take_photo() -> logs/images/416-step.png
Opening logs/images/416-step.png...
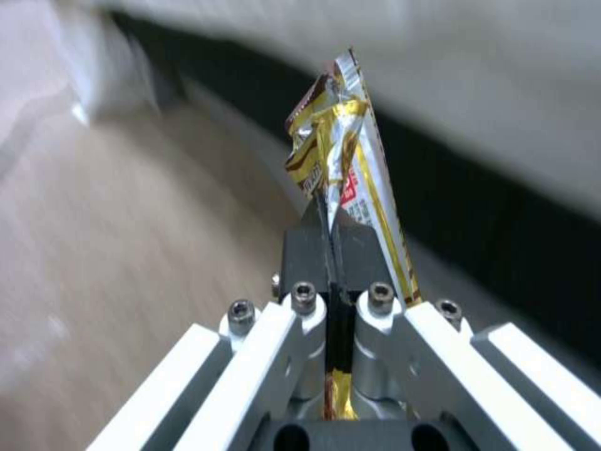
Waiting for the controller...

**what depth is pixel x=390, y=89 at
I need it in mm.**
I'd say 242 millimeters.

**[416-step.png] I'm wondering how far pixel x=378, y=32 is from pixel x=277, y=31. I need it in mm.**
Around 128 millimeters, point to point.

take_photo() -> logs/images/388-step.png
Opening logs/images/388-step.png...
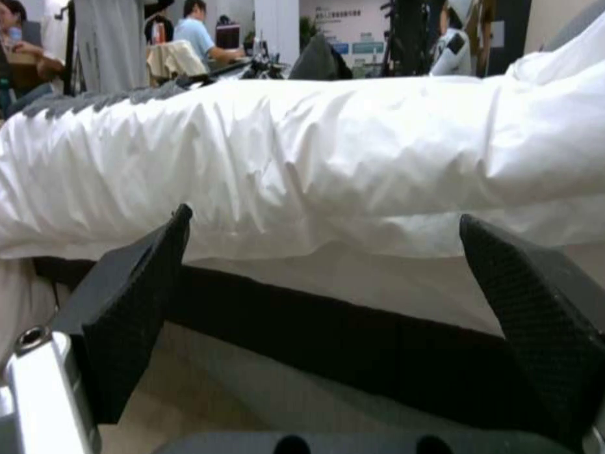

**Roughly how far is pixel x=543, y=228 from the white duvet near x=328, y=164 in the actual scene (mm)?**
227 millimeters

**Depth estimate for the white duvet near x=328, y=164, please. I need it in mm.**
Around 374 millimeters.

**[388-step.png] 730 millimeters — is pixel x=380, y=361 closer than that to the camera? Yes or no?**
yes

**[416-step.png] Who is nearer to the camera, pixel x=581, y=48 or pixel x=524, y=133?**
It looks like pixel x=581, y=48 is nearer.

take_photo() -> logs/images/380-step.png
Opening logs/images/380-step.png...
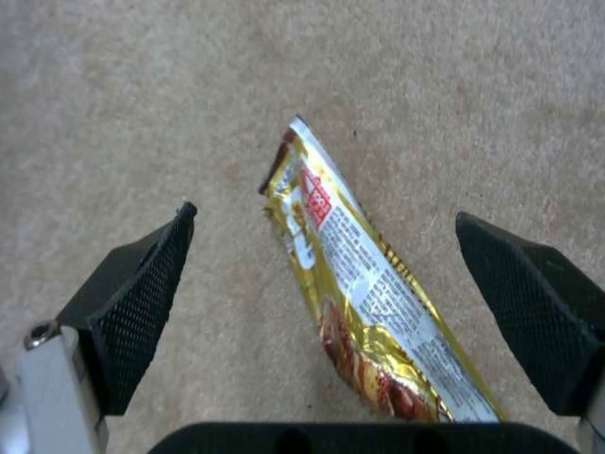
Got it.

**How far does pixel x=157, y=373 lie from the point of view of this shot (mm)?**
Estimated at 216 millimeters.

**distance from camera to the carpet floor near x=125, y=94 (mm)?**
About 241 millimeters from the camera.

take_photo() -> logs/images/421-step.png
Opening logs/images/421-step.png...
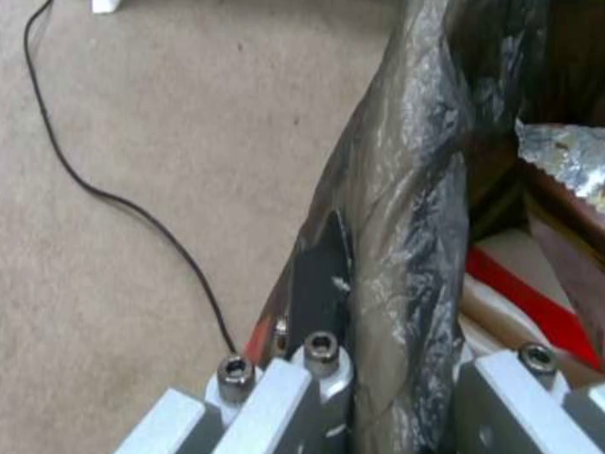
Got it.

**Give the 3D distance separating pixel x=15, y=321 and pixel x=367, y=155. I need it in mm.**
Close to 578 millimeters.

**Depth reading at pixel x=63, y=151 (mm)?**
Estimated at 646 millimeters.

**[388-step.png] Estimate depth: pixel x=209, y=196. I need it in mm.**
466 millimeters or so.

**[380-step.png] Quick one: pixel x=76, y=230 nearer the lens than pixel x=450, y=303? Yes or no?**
no

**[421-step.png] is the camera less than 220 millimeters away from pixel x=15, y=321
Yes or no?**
no

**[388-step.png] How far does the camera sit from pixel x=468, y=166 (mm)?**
About 320 millimeters.

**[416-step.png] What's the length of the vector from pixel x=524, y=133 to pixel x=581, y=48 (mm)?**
Around 46 millimeters.

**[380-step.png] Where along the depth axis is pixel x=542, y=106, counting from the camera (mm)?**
203 millimeters or so.

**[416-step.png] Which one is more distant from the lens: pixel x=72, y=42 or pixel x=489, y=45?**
Pixel x=72, y=42 is further away.

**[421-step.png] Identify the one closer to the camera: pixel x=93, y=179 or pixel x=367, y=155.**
pixel x=367, y=155

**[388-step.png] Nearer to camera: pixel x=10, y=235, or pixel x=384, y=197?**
Pixel x=384, y=197.

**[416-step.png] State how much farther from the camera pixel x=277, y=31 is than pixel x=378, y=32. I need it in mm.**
Close to 89 millimeters.

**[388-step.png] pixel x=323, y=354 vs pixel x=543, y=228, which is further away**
It's pixel x=323, y=354.

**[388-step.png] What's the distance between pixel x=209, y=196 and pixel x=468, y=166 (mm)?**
About 340 millimeters.

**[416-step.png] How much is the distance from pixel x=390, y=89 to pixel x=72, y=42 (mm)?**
Just about 901 millimeters.

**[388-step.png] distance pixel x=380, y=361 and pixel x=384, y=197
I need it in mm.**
The distance is about 246 millimeters.

